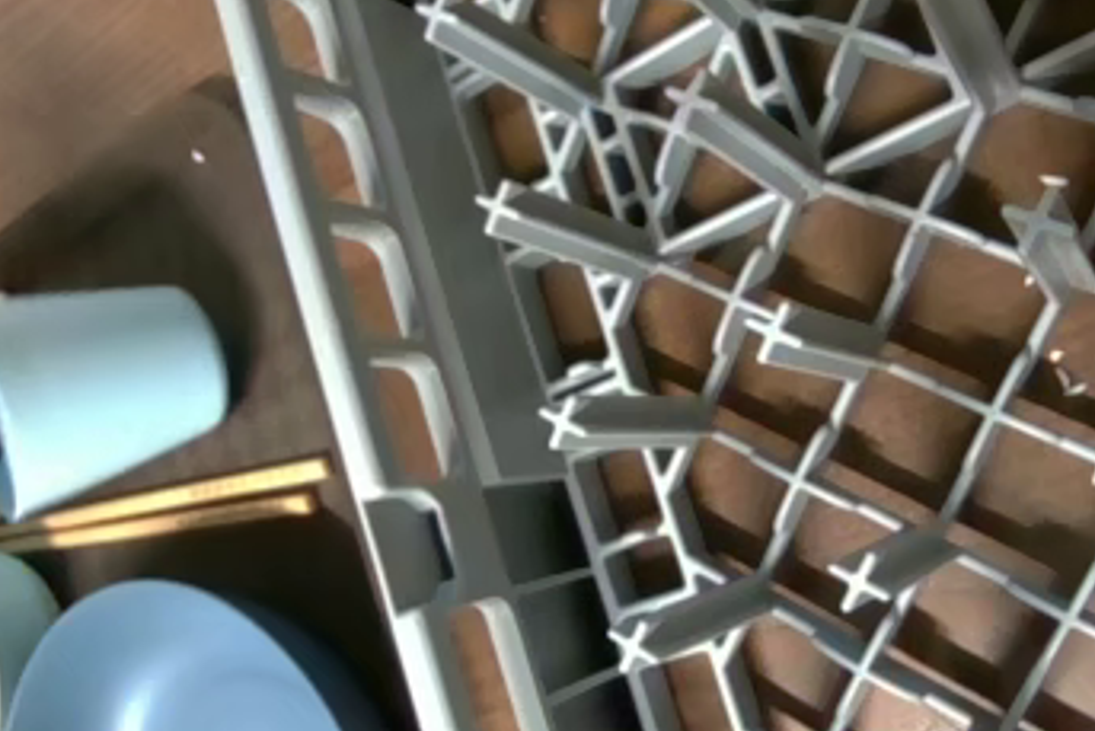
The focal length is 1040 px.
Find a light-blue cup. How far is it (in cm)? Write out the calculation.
Location: (90, 368)
Edges: (57, 293), (117, 472)
Apparent span = sqrt((117 - 57)^2 + (472 - 293)^2) = 189 px
Physical span ≈ 6.6 cm
Distance from the camera = focal length * physical span / apparent span = 1040 * 6.6 / 189 = 36.3 cm
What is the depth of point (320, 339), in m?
0.259
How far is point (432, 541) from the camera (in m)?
0.268
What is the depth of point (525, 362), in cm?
32.2
